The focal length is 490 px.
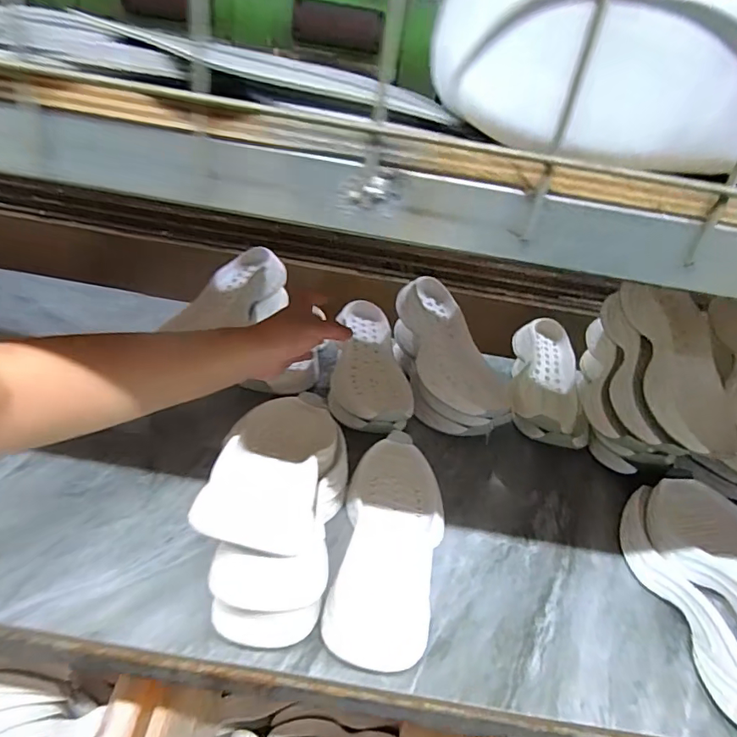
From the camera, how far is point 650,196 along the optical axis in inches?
7.56

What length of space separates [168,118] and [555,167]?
15.2 cm

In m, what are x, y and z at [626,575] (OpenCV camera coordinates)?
(0.278, 0.223, 0.527)

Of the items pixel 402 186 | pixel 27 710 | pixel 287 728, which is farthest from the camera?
pixel 287 728

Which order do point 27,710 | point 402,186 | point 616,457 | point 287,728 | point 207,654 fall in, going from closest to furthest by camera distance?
point 402,186 → point 207,654 → point 616,457 → point 27,710 → point 287,728

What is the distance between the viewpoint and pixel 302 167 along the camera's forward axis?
197mm

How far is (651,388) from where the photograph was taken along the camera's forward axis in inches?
25.11

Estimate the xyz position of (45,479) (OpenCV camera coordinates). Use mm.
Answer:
(-342, 117, 515)

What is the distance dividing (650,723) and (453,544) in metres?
0.212

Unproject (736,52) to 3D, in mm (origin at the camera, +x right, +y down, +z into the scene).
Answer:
(127, -109, 169)

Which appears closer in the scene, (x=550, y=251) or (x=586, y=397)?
(x=550, y=251)

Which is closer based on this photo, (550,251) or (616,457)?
(550,251)

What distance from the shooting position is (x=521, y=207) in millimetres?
194

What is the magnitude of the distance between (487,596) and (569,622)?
8.0cm

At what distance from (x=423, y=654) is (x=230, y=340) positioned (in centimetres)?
31.9

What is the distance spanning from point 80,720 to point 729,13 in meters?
1.177

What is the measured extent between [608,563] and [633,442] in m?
0.157

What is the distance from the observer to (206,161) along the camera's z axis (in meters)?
0.198

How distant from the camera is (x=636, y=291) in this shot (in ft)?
2.230

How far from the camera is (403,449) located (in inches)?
23.73

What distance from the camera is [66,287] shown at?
3.069ft

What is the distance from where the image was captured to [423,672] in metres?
0.402

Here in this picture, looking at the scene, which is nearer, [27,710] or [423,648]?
[423,648]
